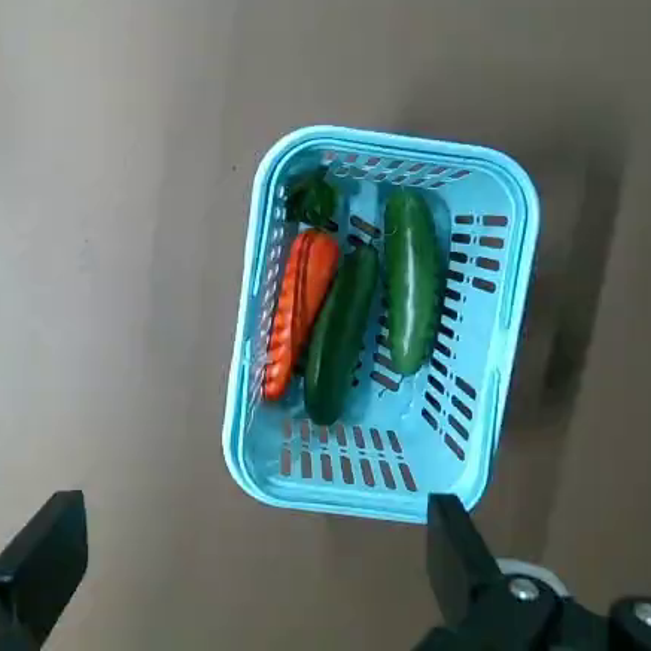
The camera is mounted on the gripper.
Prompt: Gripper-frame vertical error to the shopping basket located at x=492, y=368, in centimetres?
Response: In the end effector's frame, the vertical correction needed to align with the shopping basket located at x=492, y=368 is 3.0 cm down.

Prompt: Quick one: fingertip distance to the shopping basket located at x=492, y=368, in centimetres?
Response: The gap from the gripper tips to the shopping basket located at x=492, y=368 is around 31.2 cm.

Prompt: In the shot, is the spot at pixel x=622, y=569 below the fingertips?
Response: Yes.

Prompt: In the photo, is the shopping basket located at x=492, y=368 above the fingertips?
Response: Yes.

